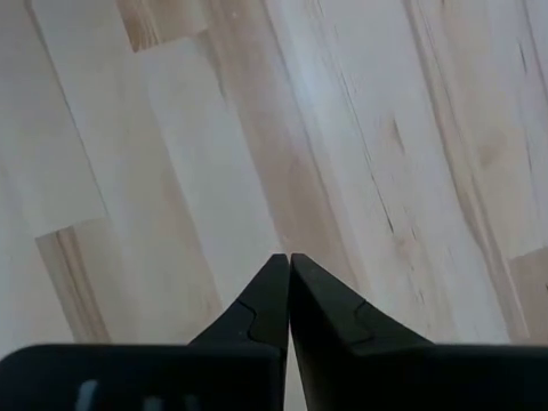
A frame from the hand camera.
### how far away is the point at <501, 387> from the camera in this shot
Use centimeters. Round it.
Roughly 4 cm from the viewpoint.

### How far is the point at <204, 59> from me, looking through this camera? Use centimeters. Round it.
21 cm.

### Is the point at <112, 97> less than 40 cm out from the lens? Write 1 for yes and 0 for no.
1

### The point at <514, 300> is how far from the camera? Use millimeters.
The point at <514, 300> sits about 234 mm away.

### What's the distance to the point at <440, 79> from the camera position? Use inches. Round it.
About 9 in from the camera.

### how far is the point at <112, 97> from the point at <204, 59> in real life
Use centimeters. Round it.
Roughly 6 cm in a straight line.

